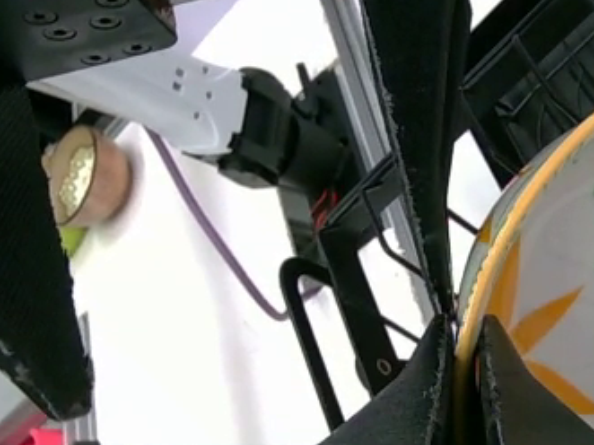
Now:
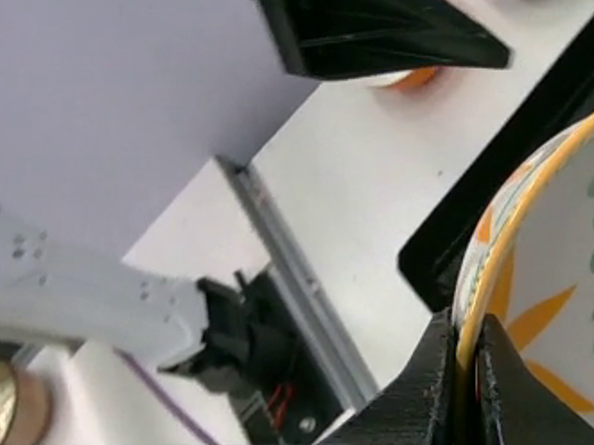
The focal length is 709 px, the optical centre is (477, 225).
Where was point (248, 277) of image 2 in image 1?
[312, 72]
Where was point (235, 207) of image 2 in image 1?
out of view
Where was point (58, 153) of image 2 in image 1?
out of view
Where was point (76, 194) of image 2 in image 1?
out of view
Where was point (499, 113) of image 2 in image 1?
out of view
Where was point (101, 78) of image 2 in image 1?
out of view
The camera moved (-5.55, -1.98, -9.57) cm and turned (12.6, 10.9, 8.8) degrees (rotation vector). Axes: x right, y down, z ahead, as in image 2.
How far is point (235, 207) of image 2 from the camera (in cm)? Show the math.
Match in image 1: out of view, so can't triangulate
Depth by eye: about 82.6 cm
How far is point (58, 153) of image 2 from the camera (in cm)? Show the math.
Match in image 1: out of view, so can't triangulate
Depth by eye: about 76.4 cm
